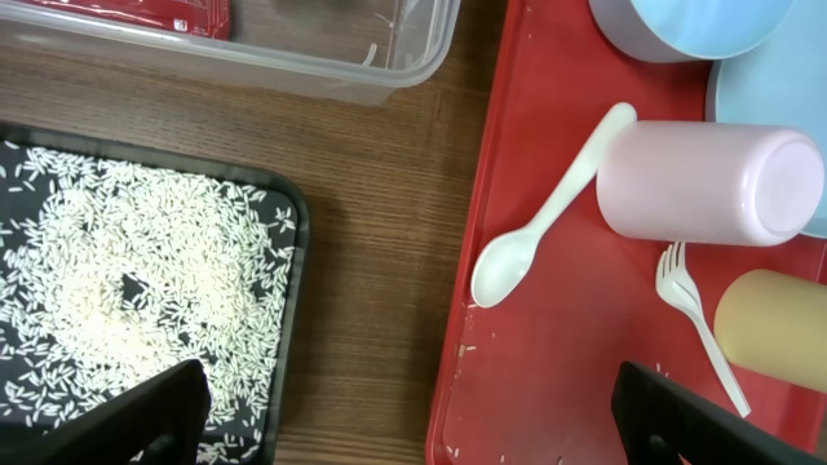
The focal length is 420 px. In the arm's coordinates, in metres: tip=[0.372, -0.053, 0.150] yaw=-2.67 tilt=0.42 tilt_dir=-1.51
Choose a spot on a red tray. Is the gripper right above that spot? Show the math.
Red tray: at (521, 412)
Going straight down, the gripper lands at: (364, 270)
Offset right in the picture: about 0.105 m
Offset up in the picture: about -0.098 m
Picture right, in the arm's axes = (cos(yaw), sin(yaw)) = (cos(-2.67), sin(-2.67)) = (-0.891, -0.454)
Picture up, in the arm's axes = (-sin(yaw), cos(yaw)) = (0.454, -0.891)
Move = offset right * picture right + offset up * picture up = 0.105 * (-0.891, -0.454) + (-0.098) * (0.454, -0.891) = (-0.138, 0.040) m
Target = tip + move = (0.372, -0.053) + (-0.138, 0.040) = (0.234, -0.013) m
Length of the move = sqrt((-0.138)^2 + 0.040^2) = 0.144 m
Lined up (within 0.02 m)? 0.144 >= 0.02, so no
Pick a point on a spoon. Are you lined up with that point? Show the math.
Spoon: at (507, 257)
Going straight down, the gripper lands at: (364, 270)
Offset right in the picture: about 0.087 m
Offset up in the picture: about 0.008 m
Picture right, in the arm's axes = (cos(yaw), sin(yaw)) = (cos(-2.67), sin(-2.67)) = (-0.891, -0.454)
Picture up, in the arm's axes = (-sin(yaw), cos(yaw)) = (0.454, -0.891)
Move = offset right * picture right + offset up * picture up = 0.087 * (-0.891, -0.454) + 0.008 * (0.454, -0.891) = (-0.074, -0.047) m
Target = tip + move = (0.372, -0.053) + (-0.074, -0.047) = (0.298, -0.100) m
Length of the move = sqrt((-0.074)^2 + (-0.047)^2) = 0.088 m
Lined up (within 0.02 m)? 0.088 >= 0.02, so no
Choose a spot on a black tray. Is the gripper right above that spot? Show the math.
Black tray: at (27, 136)
Going straight down, the gripper lands at: (364, 270)
Offset right in the picture: about -0.172 m
Offset up in the picture: about 0.073 m
Picture right, in the arm's axes = (cos(yaw), sin(yaw)) = (cos(-2.67), sin(-2.67)) = (-0.891, -0.454)
Picture up, in the arm's axes = (-sin(yaw), cos(yaw)) = (0.454, -0.891)
Move = offset right * picture right + offset up * picture up = -0.172 * (-0.891, -0.454) + 0.073 * (0.454, -0.891) = (0.186, 0.013) m
Target = tip + move = (0.372, -0.053) + (0.186, 0.013) = (0.558, -0.040) m
Length of the move = sqrt(0.186^2 + 0.013^2) = 0.186 m
Lined up (within 0.02 m)? 0.186 >= 0.02, so no
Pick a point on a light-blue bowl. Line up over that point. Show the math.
Light-blue bowl: at (768, 84)
Going straight down, the gripper lands at: (364, 270)
Offset right in the picture: about 0.276 m
Offset up in the picture: about 0.126 m
Picture right, in the arm's axes = (cos(yaw), sin(yaw)) = (cos(-2.67), sin(-2.67)) = (-0.891, -0.454)
Picture up, in the arm's axes = (-sin(yaw), cos(yaw)) = (0.454, -0.891)
Move = offset right * picture right + offset up * picture up = 0.276 * (-0.891, -0.454) + 0.126 * (0.454, -0.891) = (-0.189, -0.238) m
Target = tip + move = (0.372, -0.053) + (-0.189, -0.238) = (0.183, -0.291) m
Length of the move = sqrt((-0.189)^2 + (-0.238)^2) = 0.304 m
Lined up before moving (within 0.02 m)? 0.304 >= 0.02, so no
